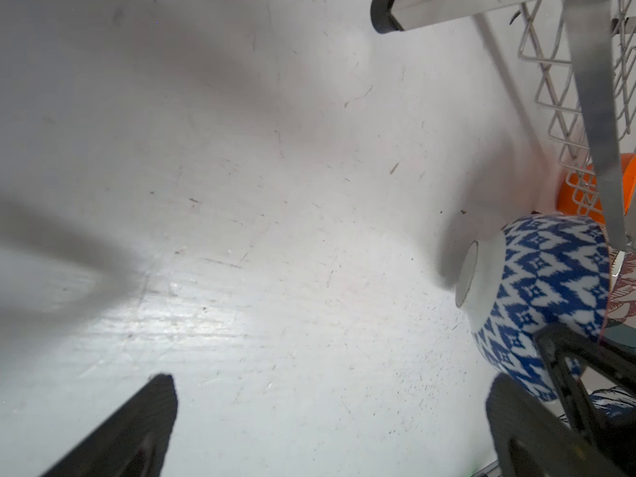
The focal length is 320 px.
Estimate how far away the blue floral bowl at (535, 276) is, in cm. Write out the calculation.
Actual size ≈ 10.7 cm
Edge pixels: (487, 359), (586, 217)
Size in the image = √((586 - 487)² + (359 - 217)²) = 173 px
Distance from the camera = focal length × actual size / size in the image = 320 × 10.7 / 173 = 19.8 cm
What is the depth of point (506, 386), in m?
0.086
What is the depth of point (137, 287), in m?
0.113
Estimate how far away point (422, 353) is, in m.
0.270
